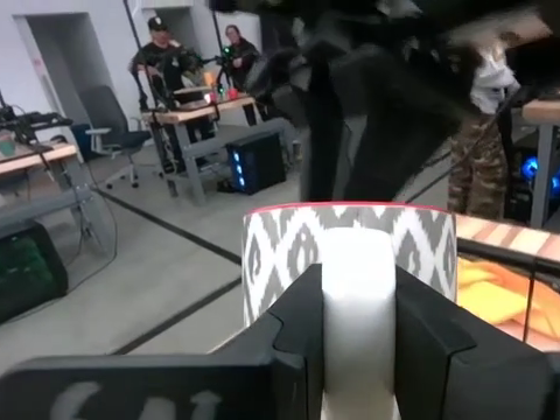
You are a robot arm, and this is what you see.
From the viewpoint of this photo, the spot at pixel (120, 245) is 2989 mm away.
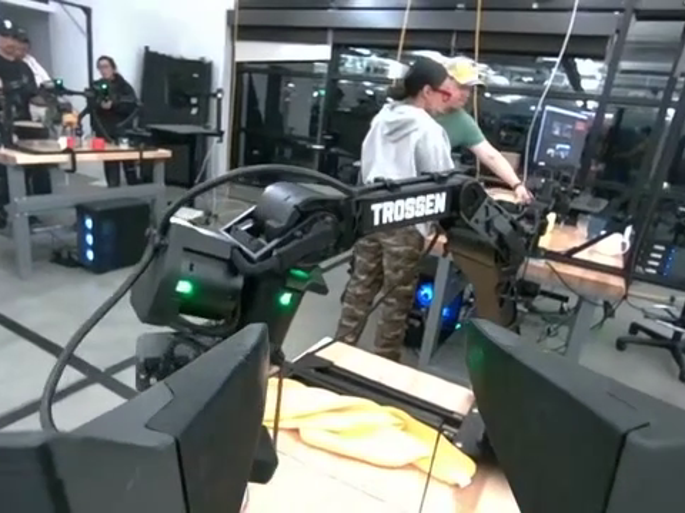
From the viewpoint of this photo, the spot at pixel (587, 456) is 66 mm away.
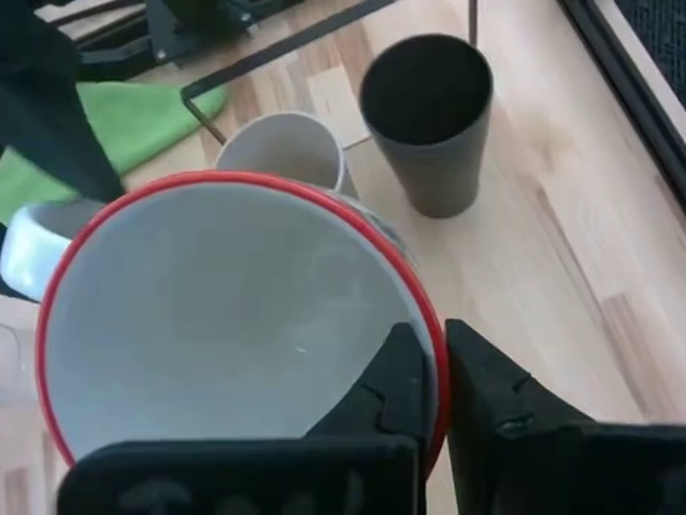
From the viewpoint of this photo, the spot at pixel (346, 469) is 36 mm away.
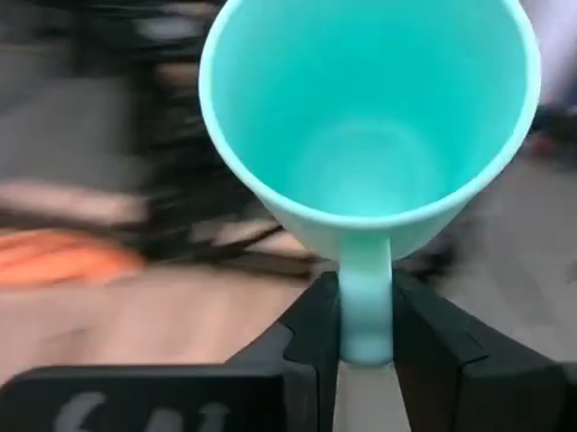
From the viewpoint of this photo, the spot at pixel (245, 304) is 792 mm away.
